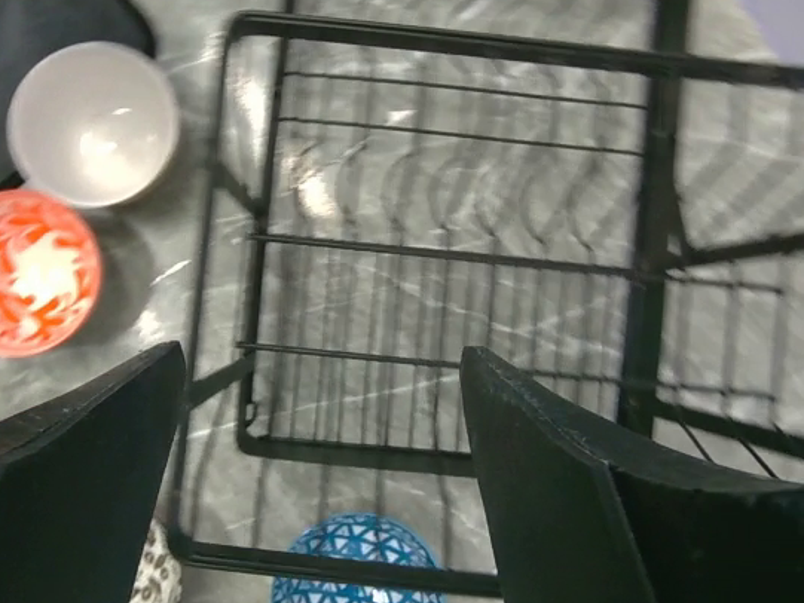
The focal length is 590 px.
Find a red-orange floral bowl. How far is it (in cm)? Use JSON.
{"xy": [17, 263], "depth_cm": 44.2}
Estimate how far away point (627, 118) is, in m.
0.466
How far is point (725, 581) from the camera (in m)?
0.051
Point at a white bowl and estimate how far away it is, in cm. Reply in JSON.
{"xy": [92, 126], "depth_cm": 45.3}
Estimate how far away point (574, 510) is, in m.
0.075
